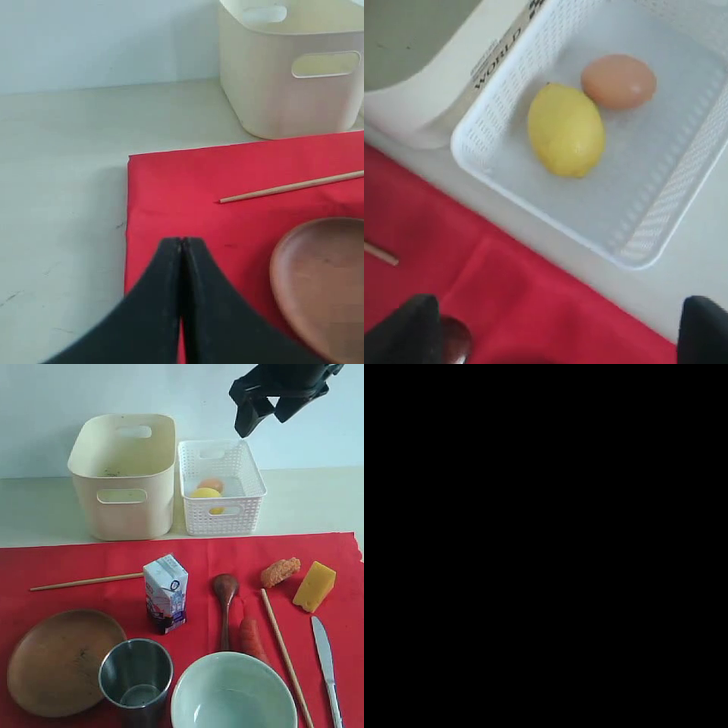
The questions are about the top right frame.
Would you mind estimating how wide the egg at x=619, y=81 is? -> ~5.7 cm
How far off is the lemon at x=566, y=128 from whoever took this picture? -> ~31.4 cm
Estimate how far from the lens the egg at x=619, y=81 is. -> ~33.5 cm
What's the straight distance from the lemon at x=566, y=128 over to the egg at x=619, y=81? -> ~5.9 cm
